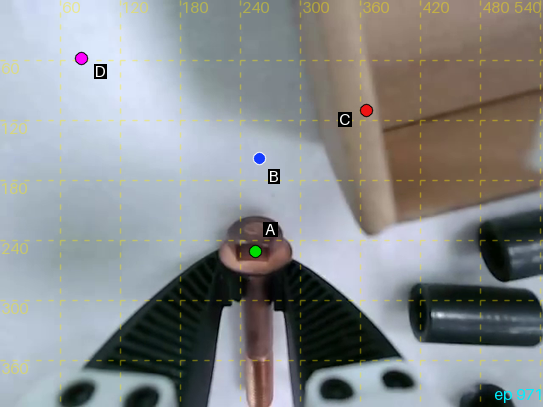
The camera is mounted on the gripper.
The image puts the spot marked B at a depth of 11.0 cm.
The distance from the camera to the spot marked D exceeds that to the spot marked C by 4.6 cm.
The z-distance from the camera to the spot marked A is 10.7 cm.
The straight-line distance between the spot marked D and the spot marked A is 6.8 cm.
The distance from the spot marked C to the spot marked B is 5.8 cm.
